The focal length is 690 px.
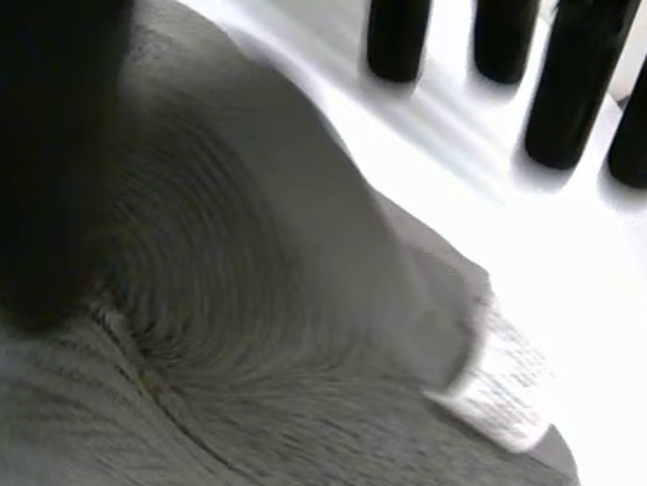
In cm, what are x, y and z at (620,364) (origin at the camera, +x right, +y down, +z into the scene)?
(20.0, 8.2, 44.3)

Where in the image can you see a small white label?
(501, 391)

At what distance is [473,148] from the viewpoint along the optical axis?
43.9 cm

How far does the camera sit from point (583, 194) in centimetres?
55.7

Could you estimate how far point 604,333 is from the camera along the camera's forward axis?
17.70 inches

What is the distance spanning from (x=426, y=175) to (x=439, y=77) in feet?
0.342

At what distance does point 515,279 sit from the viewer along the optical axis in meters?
0.396

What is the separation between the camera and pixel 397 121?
383 mm

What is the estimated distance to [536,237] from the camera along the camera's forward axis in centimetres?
44.7

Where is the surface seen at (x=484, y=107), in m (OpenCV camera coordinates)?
(0.116, -0.098, 0.490)

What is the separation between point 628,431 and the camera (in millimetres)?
401

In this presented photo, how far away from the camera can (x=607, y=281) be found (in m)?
0.502
